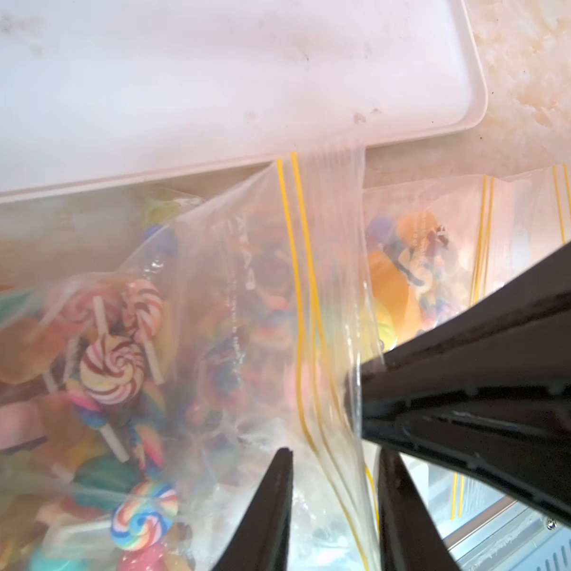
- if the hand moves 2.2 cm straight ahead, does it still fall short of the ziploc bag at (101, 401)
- yes
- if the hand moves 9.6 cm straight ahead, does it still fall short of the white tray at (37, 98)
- yes
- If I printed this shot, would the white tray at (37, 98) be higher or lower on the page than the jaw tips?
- higher
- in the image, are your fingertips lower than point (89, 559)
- no
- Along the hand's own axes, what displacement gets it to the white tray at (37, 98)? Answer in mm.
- left by 153 mm, then up by 92 mm, then forward by 128 mm
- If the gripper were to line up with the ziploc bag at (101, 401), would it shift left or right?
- left
